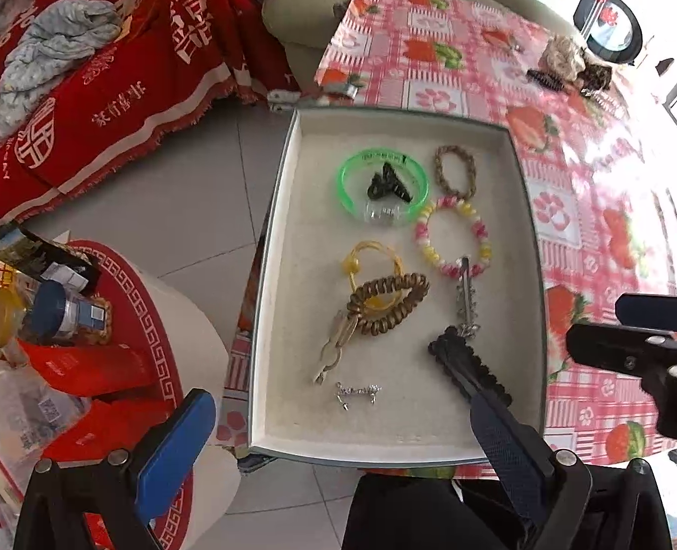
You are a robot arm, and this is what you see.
[INFO] larger camera distance the spot at pixel (431, 259) or the spot at pixel (214, 69): spot at pixel (214, 69)
[INFO] the spot at pixel (265, 440) to the spot at pixel (431, 259) dist (inches): 7.2
[INFO] the spot at pixel (521, 315)/the spot at pixel (245, 241) farther from lens: spot at pixel (245, 241)
[INFO] the spot at pixel (488, 272)/the spot at pixel (305, 438) closer to camera: spot at pixel (305, 438)
[INFO] distance camera to the spot at pixel (265, 440) (inches): 7.4
[INFO] line length the spot at pixel (245, 241) to the spot at pixel (521, 315) (inches): 30.6
